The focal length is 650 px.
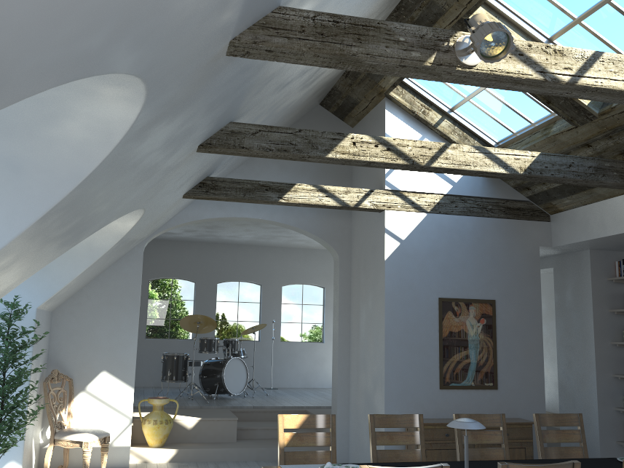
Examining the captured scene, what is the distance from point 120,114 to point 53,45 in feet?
4.23

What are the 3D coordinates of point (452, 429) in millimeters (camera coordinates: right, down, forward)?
(1528, 2123, 7104)

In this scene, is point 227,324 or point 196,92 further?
point 227,324

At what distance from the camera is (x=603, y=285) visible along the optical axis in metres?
8.24

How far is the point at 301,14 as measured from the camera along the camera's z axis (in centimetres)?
340

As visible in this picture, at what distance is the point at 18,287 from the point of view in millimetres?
6573

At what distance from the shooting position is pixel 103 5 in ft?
6.51

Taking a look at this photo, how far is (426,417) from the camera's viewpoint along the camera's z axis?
24.3ft

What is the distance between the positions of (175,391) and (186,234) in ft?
9.64

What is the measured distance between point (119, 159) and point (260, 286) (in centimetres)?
1011

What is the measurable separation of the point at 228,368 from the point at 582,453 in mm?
6476

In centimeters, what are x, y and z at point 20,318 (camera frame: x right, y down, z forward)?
(-275, 79, 604)

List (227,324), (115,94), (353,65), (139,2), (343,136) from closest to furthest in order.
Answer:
(139,2) < (115,94) < (353,65) < (343,136) < (227,324)

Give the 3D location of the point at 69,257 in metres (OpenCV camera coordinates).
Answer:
(-2.50, 0.24, 6.61)

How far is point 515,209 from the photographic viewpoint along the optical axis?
810 centimetres

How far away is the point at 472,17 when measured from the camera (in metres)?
3.49

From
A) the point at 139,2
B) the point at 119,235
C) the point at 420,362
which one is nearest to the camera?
the point at 139,2

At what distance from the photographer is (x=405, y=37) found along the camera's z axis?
354 centimetres

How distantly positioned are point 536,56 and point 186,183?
12.4 feet

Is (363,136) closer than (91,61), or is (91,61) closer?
(91,61)

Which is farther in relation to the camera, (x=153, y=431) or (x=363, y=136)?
(x=153, y=431)

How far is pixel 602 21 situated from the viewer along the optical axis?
5.47 metres

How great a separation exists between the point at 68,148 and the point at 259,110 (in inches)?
102
